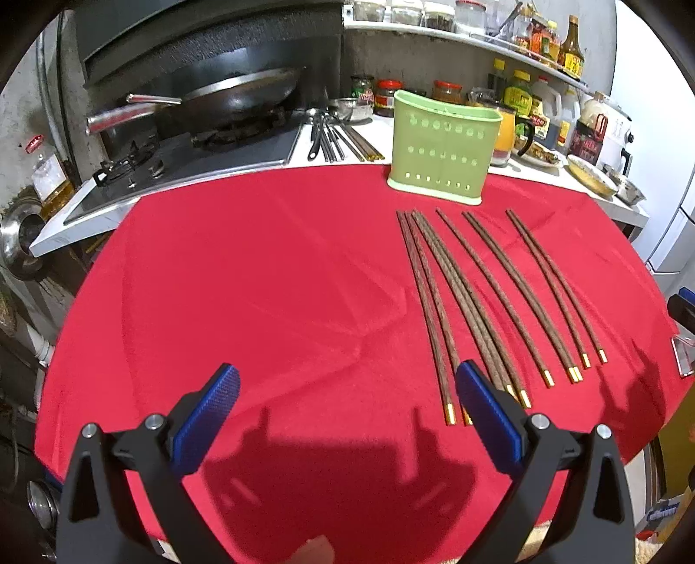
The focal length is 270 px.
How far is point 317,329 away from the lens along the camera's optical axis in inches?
8.63

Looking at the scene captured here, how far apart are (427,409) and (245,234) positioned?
265mm

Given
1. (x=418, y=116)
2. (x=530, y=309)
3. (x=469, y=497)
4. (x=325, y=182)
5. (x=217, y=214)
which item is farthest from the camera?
(x=325, y=182)

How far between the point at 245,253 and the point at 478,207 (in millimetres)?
313

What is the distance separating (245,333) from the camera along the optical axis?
0.709ft

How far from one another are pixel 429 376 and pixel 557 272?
0.736 ft

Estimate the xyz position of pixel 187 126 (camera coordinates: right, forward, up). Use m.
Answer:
(-0.351, 0.427, 0.367)

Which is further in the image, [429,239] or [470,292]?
[429,239]

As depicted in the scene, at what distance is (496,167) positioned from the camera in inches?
17.53

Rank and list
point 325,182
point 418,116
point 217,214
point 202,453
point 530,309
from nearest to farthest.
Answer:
point 202,453
point 530,309
point 418,116
point 217,214
point 325,182

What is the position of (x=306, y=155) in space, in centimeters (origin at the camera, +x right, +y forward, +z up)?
(-7.5, 45.2, 25.8)

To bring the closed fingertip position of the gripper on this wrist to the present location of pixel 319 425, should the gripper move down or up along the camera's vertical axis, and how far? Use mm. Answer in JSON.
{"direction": "down", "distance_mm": 58}

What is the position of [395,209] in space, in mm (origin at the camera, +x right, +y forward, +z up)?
(61, 325, 105)

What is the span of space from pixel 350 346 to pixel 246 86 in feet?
1.58

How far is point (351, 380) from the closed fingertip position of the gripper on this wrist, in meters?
0.07

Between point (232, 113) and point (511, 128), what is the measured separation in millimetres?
548

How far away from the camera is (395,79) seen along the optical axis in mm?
600

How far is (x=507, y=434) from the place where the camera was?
0.06 meters

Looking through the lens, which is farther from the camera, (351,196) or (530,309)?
(351,196)

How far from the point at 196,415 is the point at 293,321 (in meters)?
0.15

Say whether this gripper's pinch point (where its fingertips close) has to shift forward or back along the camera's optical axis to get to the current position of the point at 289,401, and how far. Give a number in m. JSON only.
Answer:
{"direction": "forward", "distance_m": 0.050}

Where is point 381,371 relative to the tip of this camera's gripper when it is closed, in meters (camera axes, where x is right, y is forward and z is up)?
(0.026, 0.065, -0.025)

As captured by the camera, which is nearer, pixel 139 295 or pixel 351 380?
pixel 351 380

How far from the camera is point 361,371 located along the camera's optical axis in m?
0.20

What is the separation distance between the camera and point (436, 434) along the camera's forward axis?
16.3 centimetres

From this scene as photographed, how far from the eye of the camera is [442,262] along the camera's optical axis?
0.26 meters

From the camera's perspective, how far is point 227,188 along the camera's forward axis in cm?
37.1
